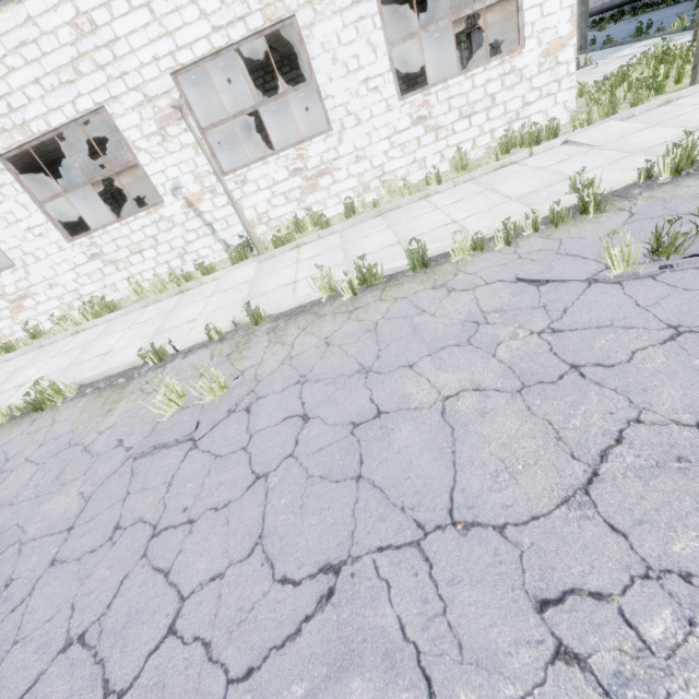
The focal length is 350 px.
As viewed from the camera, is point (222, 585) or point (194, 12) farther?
point (194, 12)

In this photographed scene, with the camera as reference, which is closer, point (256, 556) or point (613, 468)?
point (613, 468)

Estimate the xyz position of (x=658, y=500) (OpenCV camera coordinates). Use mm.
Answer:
(1679, 823, 1901)

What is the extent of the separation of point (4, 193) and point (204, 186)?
468cm

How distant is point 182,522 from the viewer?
2908mm

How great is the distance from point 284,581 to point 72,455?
3655mm

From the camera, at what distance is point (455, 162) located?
8133mm

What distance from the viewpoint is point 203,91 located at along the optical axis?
14.0 meters

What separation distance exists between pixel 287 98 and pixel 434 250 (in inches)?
567

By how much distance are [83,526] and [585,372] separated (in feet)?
15.1

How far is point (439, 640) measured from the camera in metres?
1.76

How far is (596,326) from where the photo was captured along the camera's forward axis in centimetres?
304

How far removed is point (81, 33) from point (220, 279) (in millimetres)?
5326

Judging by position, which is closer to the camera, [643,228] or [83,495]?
[83,495]

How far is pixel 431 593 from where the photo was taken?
75.7 inches

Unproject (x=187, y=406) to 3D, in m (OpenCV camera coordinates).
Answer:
(-1.99, 0.70, 4.29)

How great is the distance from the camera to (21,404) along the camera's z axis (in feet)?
19.9

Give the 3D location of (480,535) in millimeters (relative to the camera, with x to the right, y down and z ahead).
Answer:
(772, 1101, 2066)

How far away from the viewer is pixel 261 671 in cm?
191

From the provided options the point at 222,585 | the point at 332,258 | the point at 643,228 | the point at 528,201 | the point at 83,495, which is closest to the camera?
the point at 222,585

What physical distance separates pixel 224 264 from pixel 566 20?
30.8 ft

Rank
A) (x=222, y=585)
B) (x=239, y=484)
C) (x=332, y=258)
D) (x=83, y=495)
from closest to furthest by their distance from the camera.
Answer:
(x=222, y=585)
(x=239, y=484)
(x=83, y=495)
(x=332, y=258)

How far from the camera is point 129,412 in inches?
179
